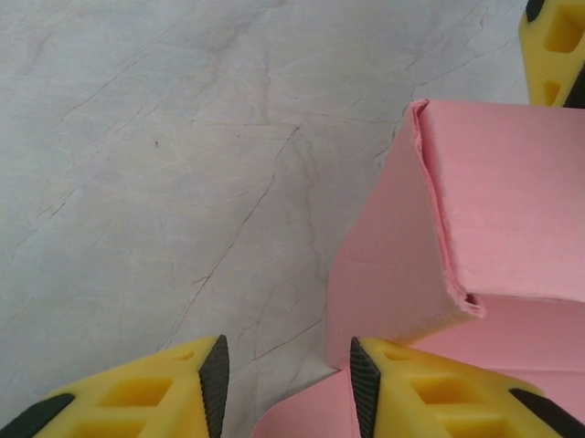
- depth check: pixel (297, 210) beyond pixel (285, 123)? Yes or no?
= no
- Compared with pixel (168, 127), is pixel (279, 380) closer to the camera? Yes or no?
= yes
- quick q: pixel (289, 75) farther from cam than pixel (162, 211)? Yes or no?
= yes
